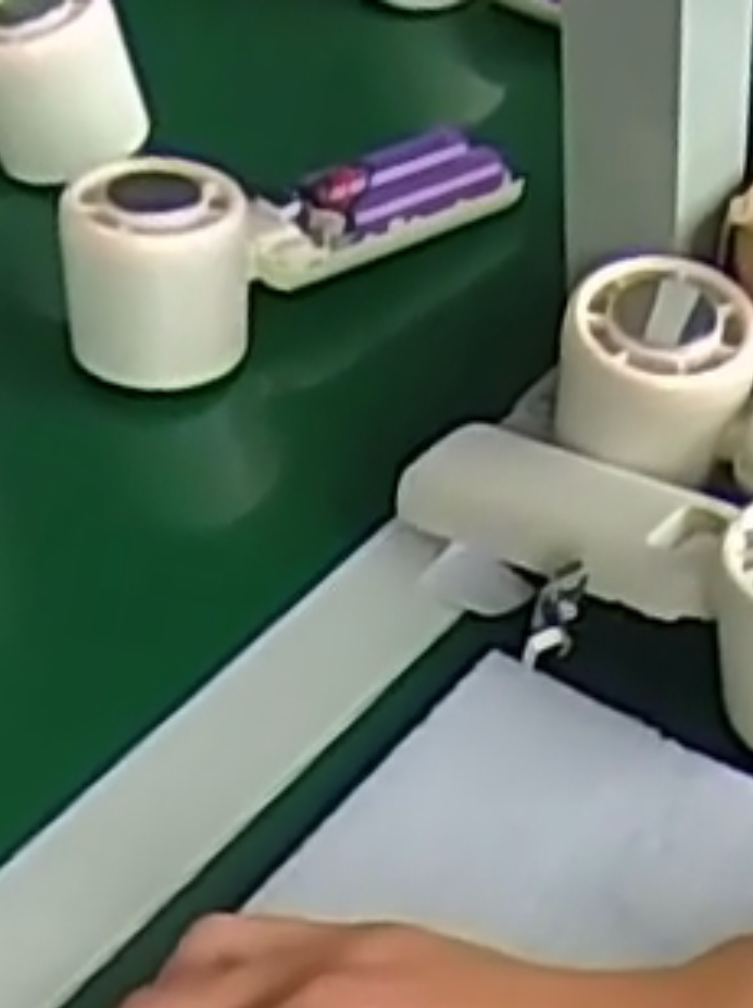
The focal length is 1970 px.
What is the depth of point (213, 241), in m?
0.636
